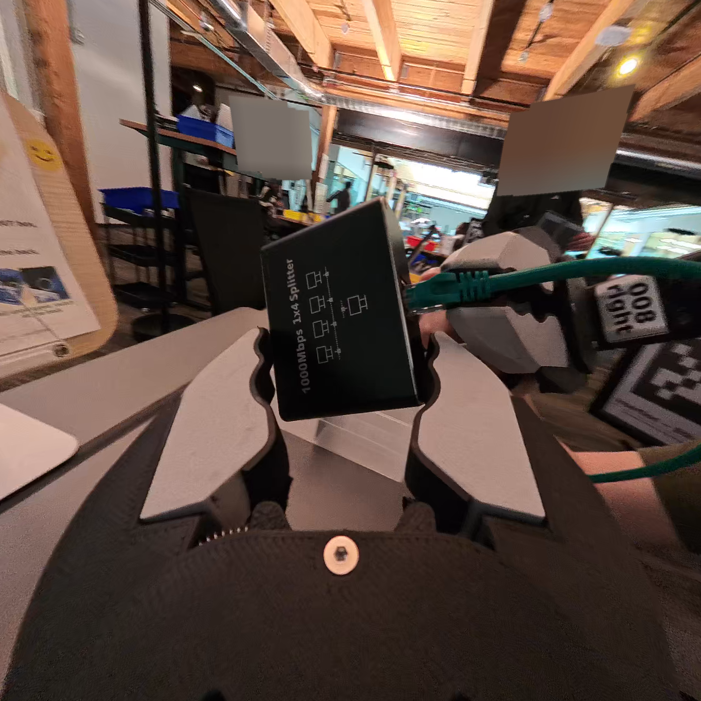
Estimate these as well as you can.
Q: So how far is the point at (522, 263) from the point at (65, 98) (centimeters)? Tell me briefly.
A: Close to 317 centimetres.
Q: What's the distance from my viewpoint to the point at (462, 305) (centimeters)? Tell me briefly.
A: The camera is 12 centimetres from the point at (462, 305).
Q: Give me the range from the camera to the point at (65, 98). Measure in centimeters. Tell me briefly.
A: Roughly 197 centimetres.
Q: How far off is the point at (213, 153) from whoever took this picture (centimeters)? Tell me briefly.
A: The depth is 205 centimetres.
Q: What's the range from the camera to the point at (522, 263) (centimeters)? Tell me briefly.
A: It's about 14 centimetres away.
Q: Identify the one closer to the camera: the point at (221, 489) or the point at (6, 44). Tell me briefly.
A: The point at (221, 489) is closest.
